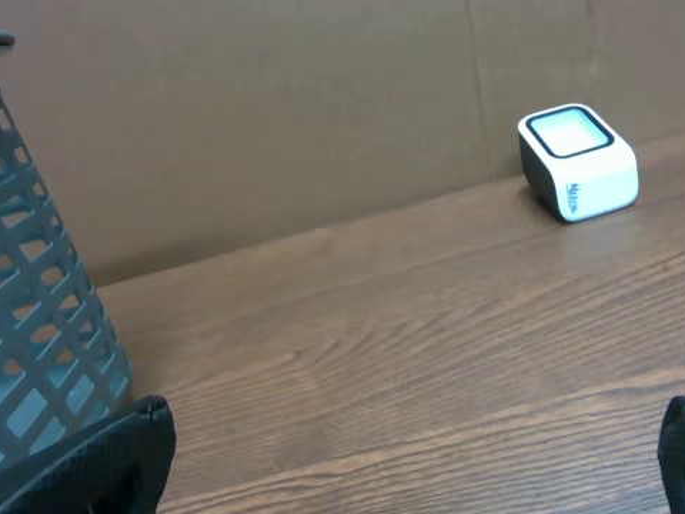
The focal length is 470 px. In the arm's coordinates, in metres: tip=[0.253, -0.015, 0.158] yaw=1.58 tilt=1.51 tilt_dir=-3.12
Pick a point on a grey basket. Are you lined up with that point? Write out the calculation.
Grey basket: at (40, 364)
Spot straight below the gripper: below the picture
Gap right in the picture: about -0.223 m
Gap up in the picture: about 0.127 m
Picture right, in the arm's axes = (cos(yaw), sin(yaw)) = (cos(1.58), sin(1.58)) = (-0.009, 1.000)
Picture up, in the arm's axes = (-sin(yaw), cos(yaw)) = (-1.000, -0.009)
Move = gap right * picture right + gap up * picture up = -0.223 * (-0.009, 1.000) + 0.127 * (-1.000, -0.009) = (-0.125, -0.224) m
Goal = tip + move = (0.253, -0.015) + (-0.125, -0.224) = (0.128, -0.239) m
Distance to move = sqrt((-0.125)^2 + (-0.224)^2) = 0.257 m
Lined up (within 0.02 m)? 0.257 >= 0.02, so no
